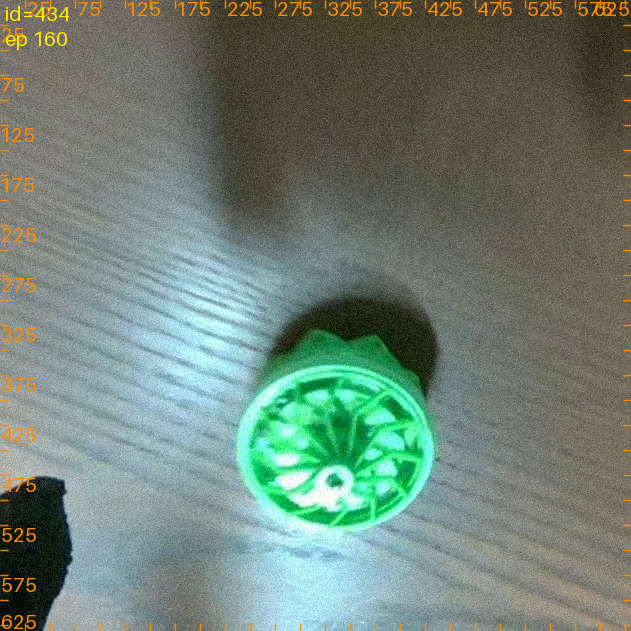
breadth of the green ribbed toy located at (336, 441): 4.9 cm
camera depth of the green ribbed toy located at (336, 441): 14.9 cm
